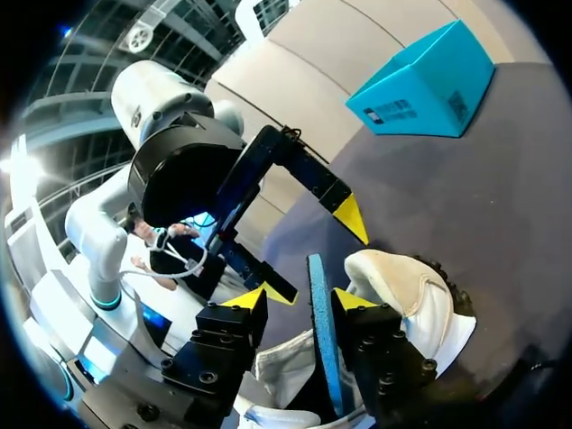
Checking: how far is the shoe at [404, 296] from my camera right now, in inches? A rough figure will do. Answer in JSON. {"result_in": 3}
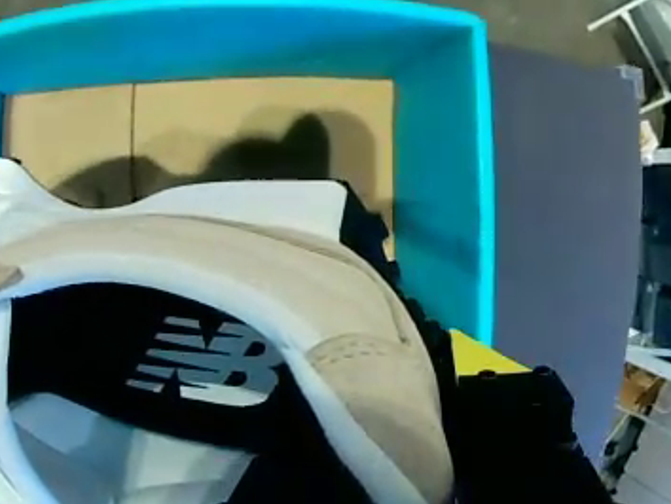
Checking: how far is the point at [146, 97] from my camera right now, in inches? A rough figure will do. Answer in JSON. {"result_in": 11}
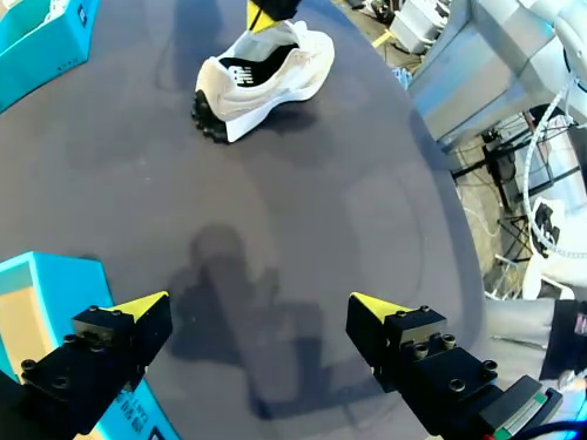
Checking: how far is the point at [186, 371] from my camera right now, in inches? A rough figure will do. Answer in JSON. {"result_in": 10}
